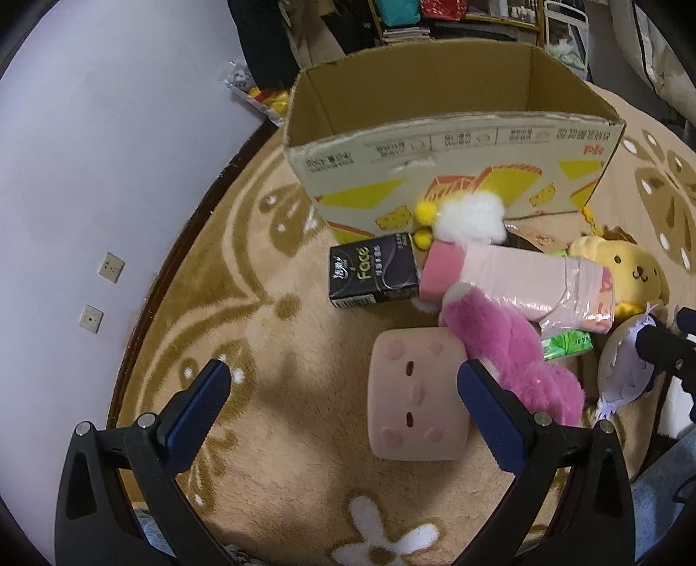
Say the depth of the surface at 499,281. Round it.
About 0.15 m.
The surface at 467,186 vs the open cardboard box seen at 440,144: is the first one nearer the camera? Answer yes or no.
No
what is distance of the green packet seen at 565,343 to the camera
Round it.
Approximately 0.13 m.
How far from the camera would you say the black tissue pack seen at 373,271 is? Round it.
Depth: 0.19 m.
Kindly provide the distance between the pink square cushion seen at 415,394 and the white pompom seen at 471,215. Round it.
~0.12 m
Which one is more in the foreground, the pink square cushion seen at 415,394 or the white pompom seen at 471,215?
Closer: the pink square cushion
